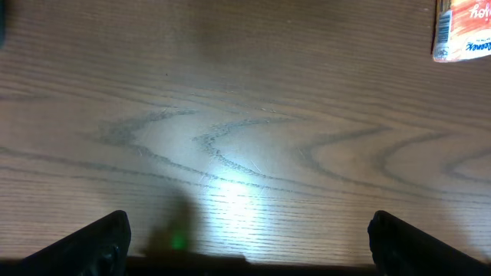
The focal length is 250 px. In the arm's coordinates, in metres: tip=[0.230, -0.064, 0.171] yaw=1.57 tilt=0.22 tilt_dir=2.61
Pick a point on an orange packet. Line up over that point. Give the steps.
Orange packet: pixel (462, 29)
Where the gripper would land: (227, 125)
Offset right in the image ≈ 0.227 m
Offset up in the image ≈ 0.099 m
Image right, in the arm's axes = (cos(yaw), sin(yaw)) = (cos(1.57), sin(1.57)) = (0.001, 1.000)
Image up, in the arm's axes = (-sin(yaw), cos(yaw)) = (-1.000, 0.001)
Move = offset right × image right + offset up × image up = 0.227 × (0.001, 1.000) + 0.099 × (-1.000, 0.001) = (-0.099, 0.227) m
New position = tip + move = (0.230, -0.064) + (-0.099, 0.227) = (0.131, 0.163) m
Distance to move = √((-0.099)² + 0.227²) = 0.248 m
Lined up to begin with (within 0.02 m)? 0.248 ≥ 0.02, so no
